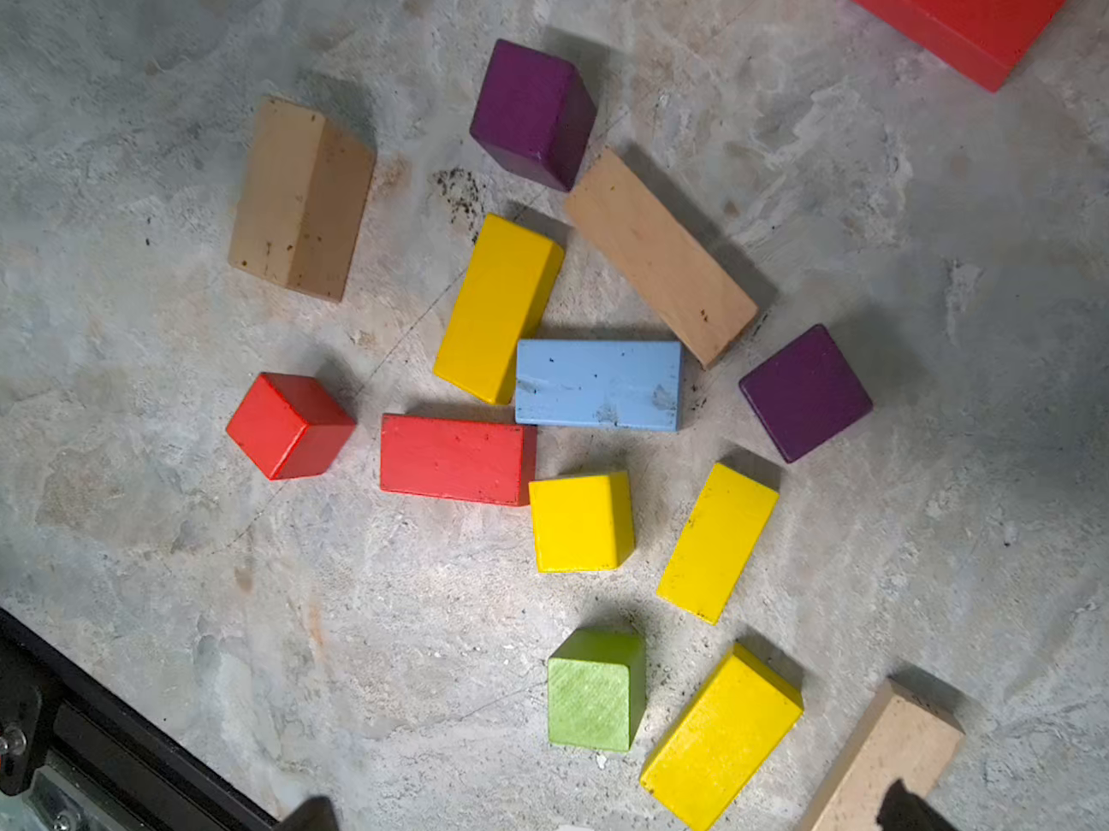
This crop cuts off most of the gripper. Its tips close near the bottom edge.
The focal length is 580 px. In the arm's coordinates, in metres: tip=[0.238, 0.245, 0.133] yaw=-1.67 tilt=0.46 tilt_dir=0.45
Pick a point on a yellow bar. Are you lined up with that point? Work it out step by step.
Yellow bar: pixel (498, 308)
Spot straight below the gripper: (684, 614)
Error right in the picture: about -0.069 m
Error up in the picture: about 0.108 m
Picture right, in the arm's axes = (cos(yaw), sin(yaw)) = (cos(-1.67), sin(-1.67)) = (-0.099, -0.995)
Picture up, in the arm's axes = (-sin(yaw), cos(yaw)) = (0.995, -0.099)
Move = error right * picture right + error up * picture up = -0.069 * (-0.099, -0.995) + 0.108 * (0.995, -0.099) = (0.114, 0.058) m
New position = tip + move = (0.238, 0.245) + (0.114, 0.058) = (0.352, 0.303) m
Distance to move = sqrt(0.114^2 + 0.058^2) = 0.128 m
Lined up (within 0.02 m)? 0.128 >= 0.02, so no
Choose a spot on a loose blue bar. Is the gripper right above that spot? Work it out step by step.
Loose blue bar: pixel (596, 385)
Spot straight below the gripper: (684, 614)
Error right in the picture: about -0.030 m
Error up in the picture: about 0.080 m
Picture right, in the arm's axes = (cos(yaw), sin(yaw)) = (cos(-1.67), sin(-1.67)) = (-0.099, -0.995)
Picture up, in the arm's axes = (-sin(yaw), cos(yaw)) = (0.995, -0.099)
Move = error right * picture right + error up * picture up = -0.030 * (-0.099, -0.995) + 0.080 * (0.995, -0.099) = (0.083, 0.022) m
New position = tip + move = (0.238, 0.245) + (0.083, 0.022) = (0.321, 0.267) m
Distance to move = sqrt(0.083^2 + 0.022^2) = 0.086 m
Lined up (within 0.02 m)? 0.086 >= 0.02, so no
